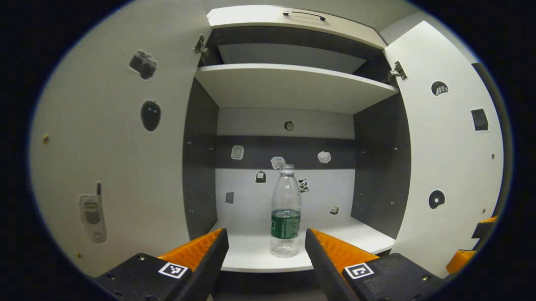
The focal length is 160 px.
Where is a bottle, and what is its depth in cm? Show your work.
Position in the image: (285, 209)
Endpoints: (271, 210), (300, 211)
Span in pixels = √((300 - 271)² + (211 - 210)²) = 29 px
Physical span ≈ 5.6 cm
Distance from the camera = focal length × physical span / span in pixels = 160 × 5.6 / 29 = 30.9 cm
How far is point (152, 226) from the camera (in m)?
0.144
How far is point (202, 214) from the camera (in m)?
0.369
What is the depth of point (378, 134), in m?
0.397
